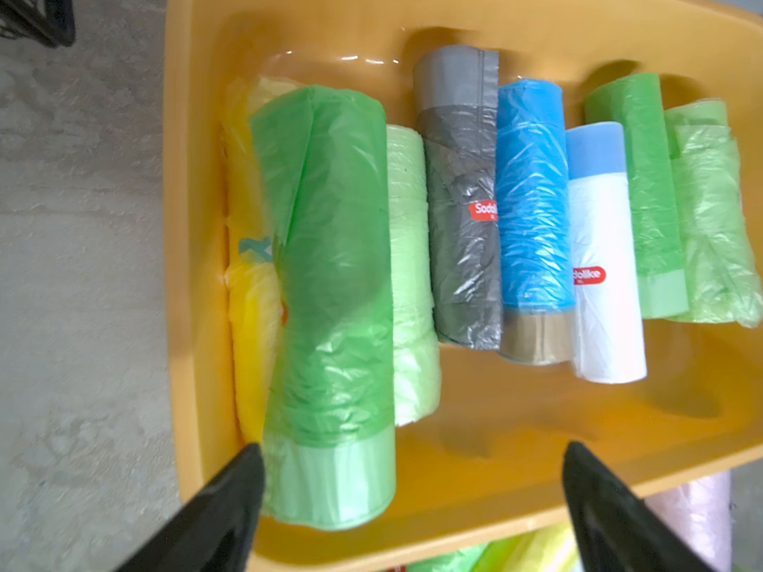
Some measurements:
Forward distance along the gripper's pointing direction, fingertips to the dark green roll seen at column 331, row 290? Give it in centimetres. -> 4.5
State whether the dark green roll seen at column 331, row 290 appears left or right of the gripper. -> left
